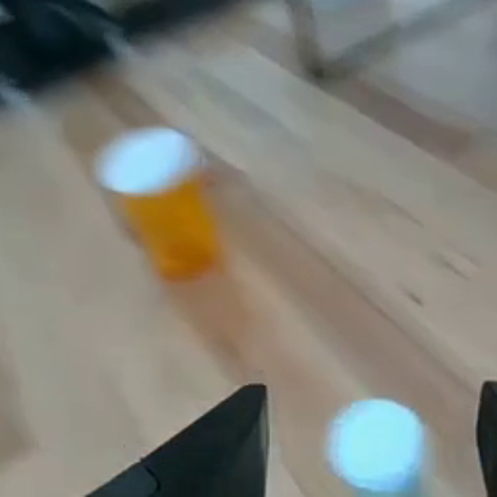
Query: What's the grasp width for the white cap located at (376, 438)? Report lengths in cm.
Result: Around 2.7 cm.
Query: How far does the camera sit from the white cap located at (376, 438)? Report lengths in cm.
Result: Around 17.9 cm.
